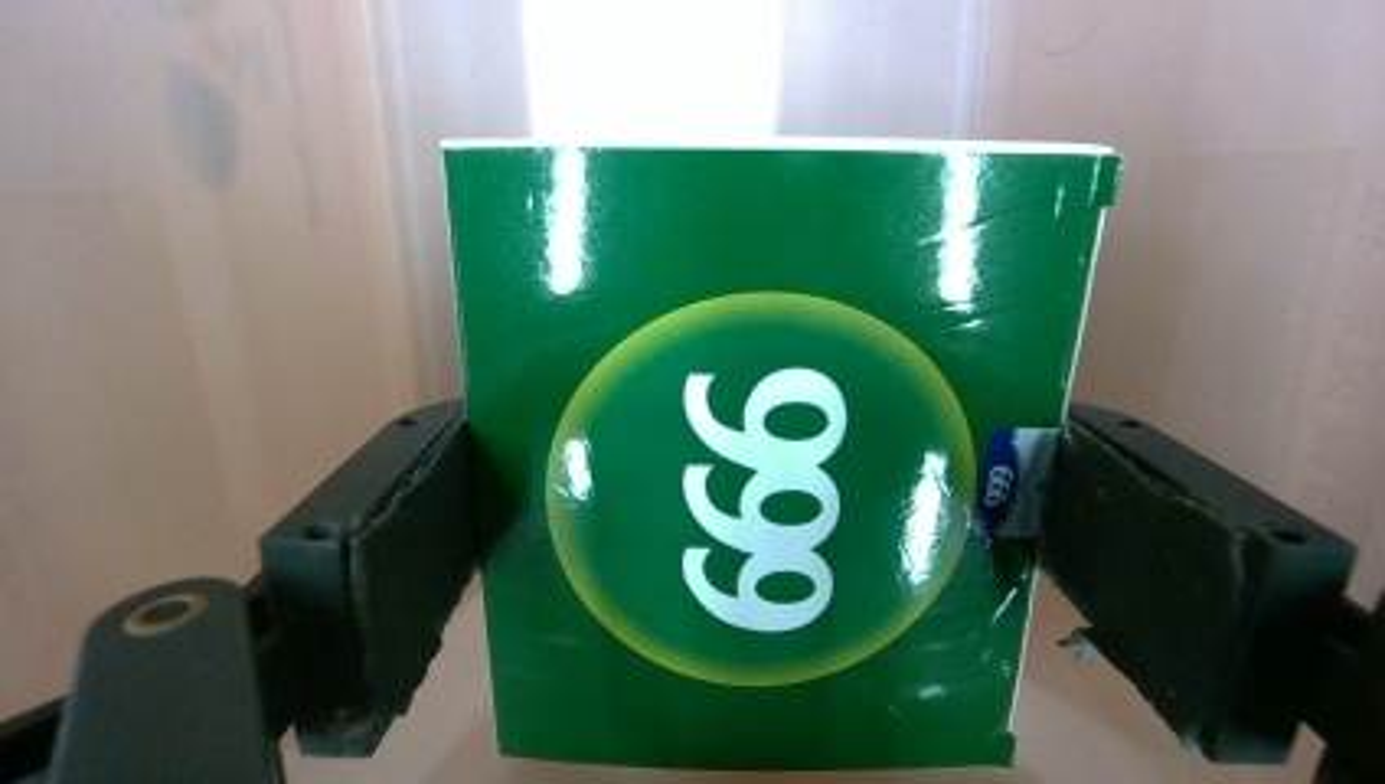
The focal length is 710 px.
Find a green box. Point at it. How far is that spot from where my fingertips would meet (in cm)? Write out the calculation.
Where the fingertips would meet: pixel (747, 433), depth ≈ 11.2 cm
Green box: pixel (772, 321), depth ≈ 8.0 cm
Ahead = object depth − fingertip depth = 8.0 − 11.2 = -3.2 cm
Right of the fingertips ≈ 0.0 cm
Down from the fingertips ≈ -1.4 cm
Distance = √(ahead² + right² + down²) = √((-3.2)² + 0.0² + (-1.4)²) = 3.5 cm
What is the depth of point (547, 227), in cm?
7.8
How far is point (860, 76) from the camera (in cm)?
16.8
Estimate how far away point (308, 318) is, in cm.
17.9
